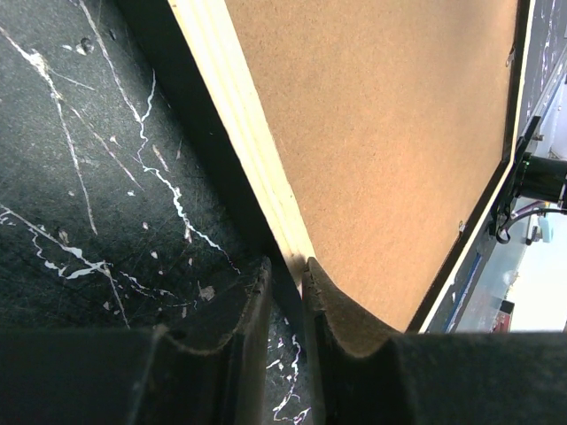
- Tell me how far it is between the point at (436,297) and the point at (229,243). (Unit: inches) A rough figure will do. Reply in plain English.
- Estimated: 10in.
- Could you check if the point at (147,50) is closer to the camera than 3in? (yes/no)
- no
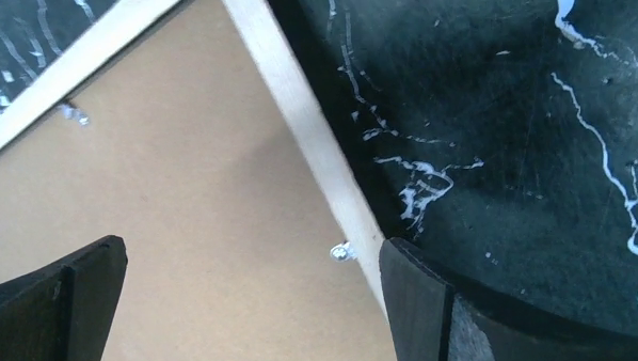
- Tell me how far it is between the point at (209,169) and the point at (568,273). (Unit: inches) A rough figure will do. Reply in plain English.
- Estimated: 6in.
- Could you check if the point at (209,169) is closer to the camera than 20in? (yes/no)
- yes
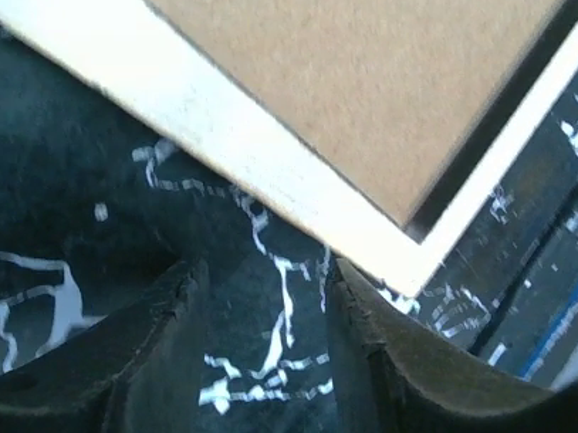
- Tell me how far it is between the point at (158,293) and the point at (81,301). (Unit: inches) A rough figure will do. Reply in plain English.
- Estimated: 1in.
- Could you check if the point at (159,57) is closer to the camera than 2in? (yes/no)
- no
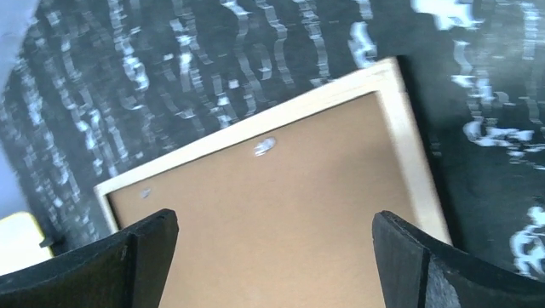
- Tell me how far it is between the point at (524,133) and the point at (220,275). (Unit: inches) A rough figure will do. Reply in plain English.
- Estimated: 12in.
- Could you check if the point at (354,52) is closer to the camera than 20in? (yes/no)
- yes
